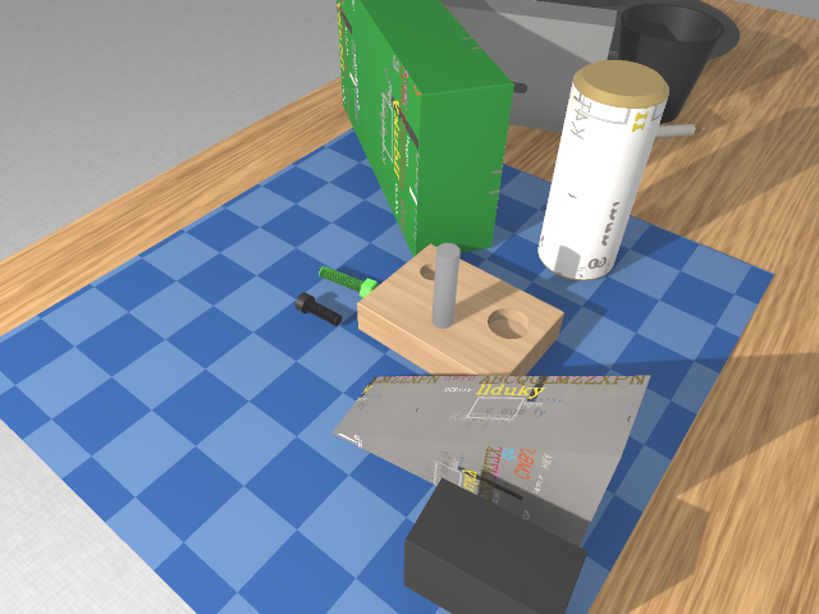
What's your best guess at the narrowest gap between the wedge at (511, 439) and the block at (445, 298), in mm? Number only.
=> 11
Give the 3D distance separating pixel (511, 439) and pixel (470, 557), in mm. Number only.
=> 52
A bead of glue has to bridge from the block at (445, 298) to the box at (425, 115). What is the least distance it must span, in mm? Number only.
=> 9
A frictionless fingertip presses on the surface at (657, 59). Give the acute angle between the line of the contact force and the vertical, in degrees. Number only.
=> 81
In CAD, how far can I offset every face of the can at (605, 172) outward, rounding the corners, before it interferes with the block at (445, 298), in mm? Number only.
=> 48
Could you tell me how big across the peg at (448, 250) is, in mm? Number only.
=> 13
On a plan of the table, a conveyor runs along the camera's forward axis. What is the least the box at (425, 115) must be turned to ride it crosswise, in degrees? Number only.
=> 73
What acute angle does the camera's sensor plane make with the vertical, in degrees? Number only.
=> 45
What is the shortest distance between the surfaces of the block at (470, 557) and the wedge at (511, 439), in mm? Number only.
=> 20
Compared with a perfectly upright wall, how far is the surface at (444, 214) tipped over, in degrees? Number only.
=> 0
